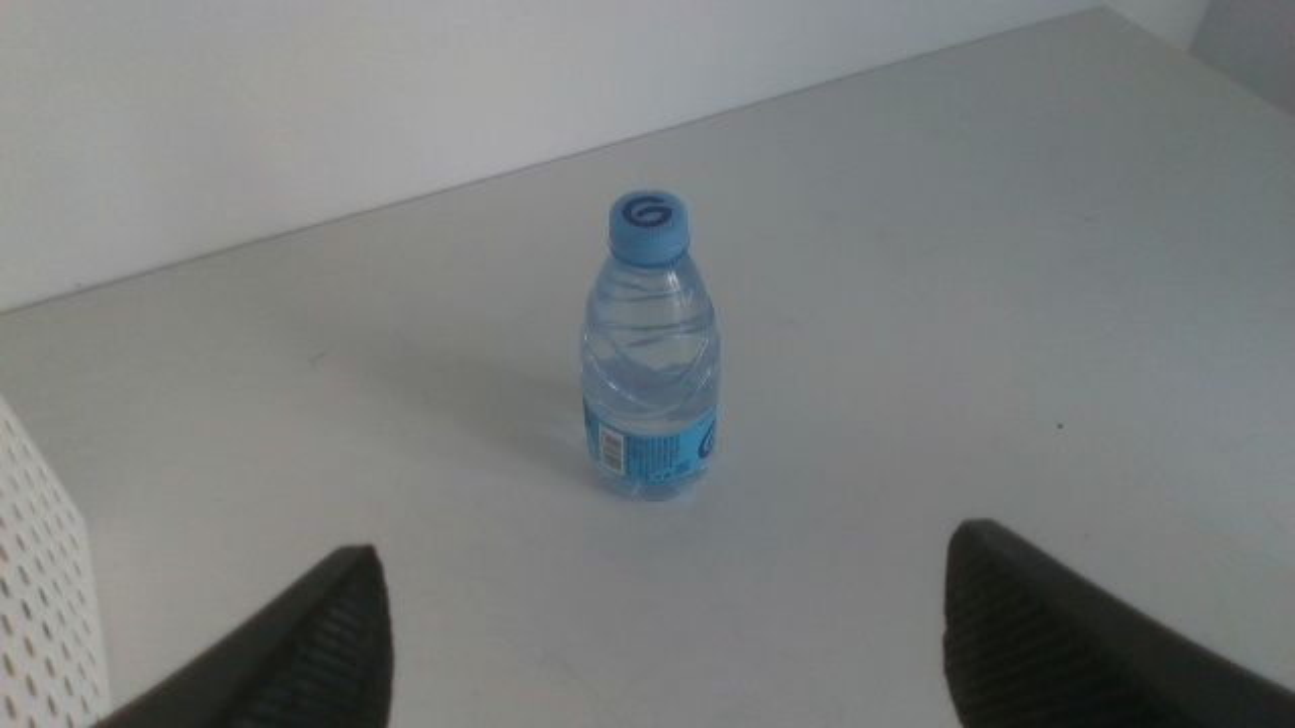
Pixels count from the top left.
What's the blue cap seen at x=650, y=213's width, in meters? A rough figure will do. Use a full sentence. Measured across, the blue cap seen at x=650, y=213 comes to 0.03 m.
